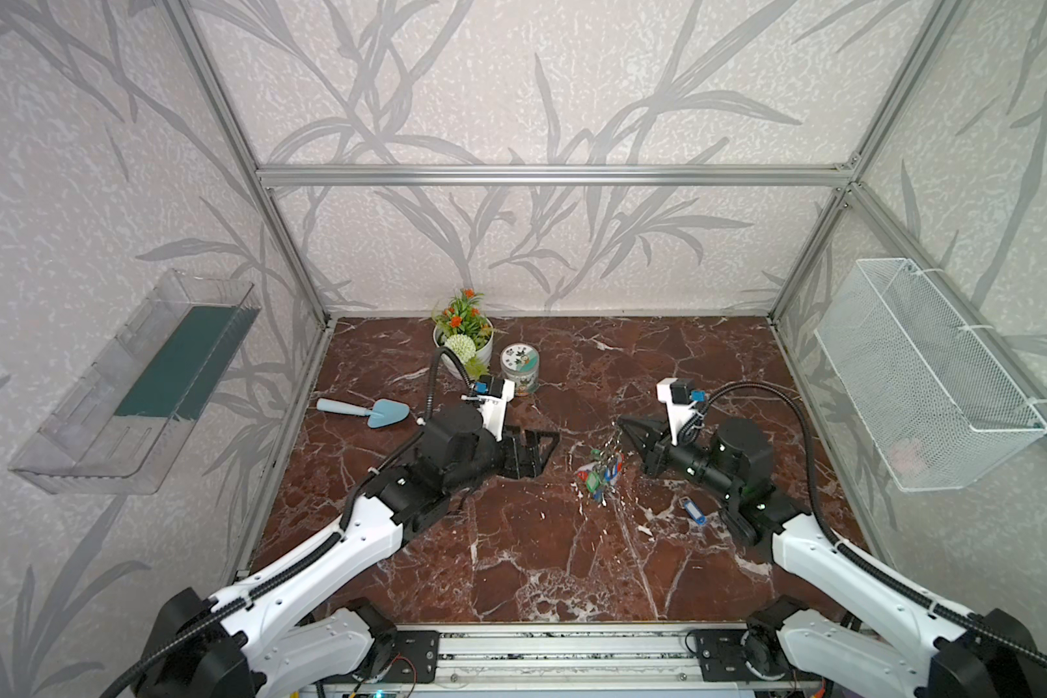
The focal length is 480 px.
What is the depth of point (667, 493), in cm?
93.2
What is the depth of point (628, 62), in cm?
84.1
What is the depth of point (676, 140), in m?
0.949
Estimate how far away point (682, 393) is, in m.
0.666
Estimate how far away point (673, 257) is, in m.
1.171
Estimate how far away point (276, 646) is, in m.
0.508
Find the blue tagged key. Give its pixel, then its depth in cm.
(689, 506), 91.1 cm
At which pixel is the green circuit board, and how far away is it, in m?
(377, 697), 0.717 m
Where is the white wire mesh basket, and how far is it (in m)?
(935, 420), 0.782 m
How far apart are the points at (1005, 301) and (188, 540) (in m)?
1.319
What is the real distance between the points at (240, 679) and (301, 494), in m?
0.562
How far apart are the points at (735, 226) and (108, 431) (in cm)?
120.4
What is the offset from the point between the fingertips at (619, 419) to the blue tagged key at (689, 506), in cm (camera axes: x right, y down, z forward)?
15.8, 18.3, 13.2
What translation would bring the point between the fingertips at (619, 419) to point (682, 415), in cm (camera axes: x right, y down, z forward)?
7.4, -1.8, -9.4
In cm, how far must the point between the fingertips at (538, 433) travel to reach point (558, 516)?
22.5
